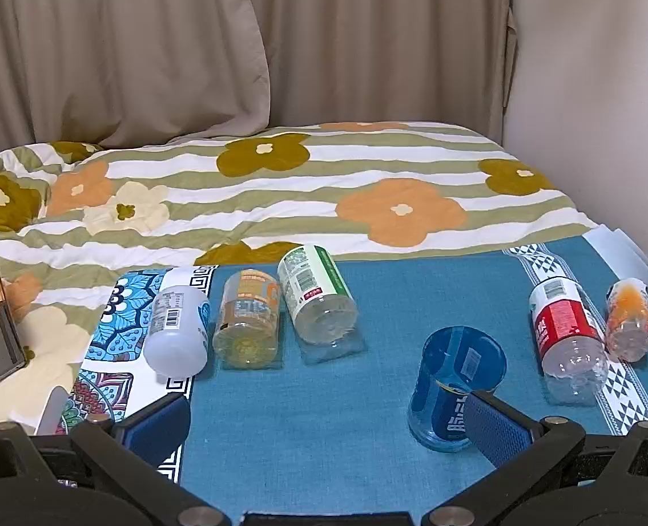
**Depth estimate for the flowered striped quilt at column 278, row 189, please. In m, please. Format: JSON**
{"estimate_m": 1.043}

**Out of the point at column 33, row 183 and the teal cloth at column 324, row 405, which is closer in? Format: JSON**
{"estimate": "teal cloth at column 324, row 405"}

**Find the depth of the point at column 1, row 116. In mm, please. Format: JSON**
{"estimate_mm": 1209}

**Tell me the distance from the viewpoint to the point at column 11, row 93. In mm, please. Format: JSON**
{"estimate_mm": 1169}

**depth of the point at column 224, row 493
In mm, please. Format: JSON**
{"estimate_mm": 293}

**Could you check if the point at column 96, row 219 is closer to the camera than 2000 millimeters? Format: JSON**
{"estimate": true}

